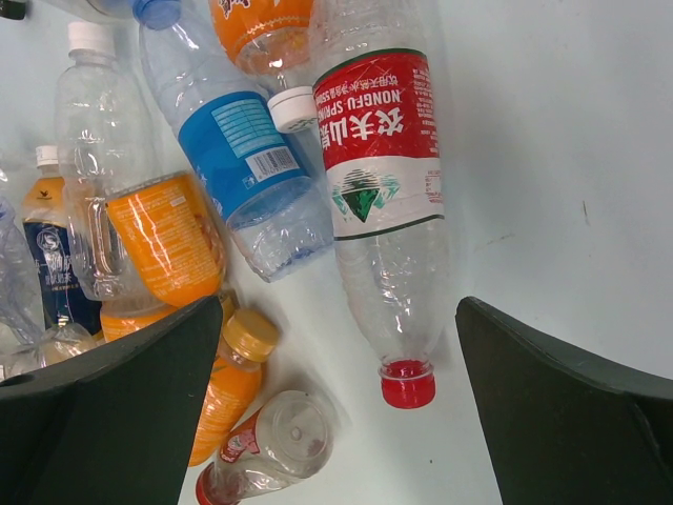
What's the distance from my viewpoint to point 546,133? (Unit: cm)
21.7 centimetres.

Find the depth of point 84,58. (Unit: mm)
307 millimetres.

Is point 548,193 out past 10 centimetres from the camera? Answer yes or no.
Yes.

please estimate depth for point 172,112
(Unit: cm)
25.3 centimetres.

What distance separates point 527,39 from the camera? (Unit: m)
0.213 metres.

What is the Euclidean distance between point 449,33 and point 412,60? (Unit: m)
0.051 metres.

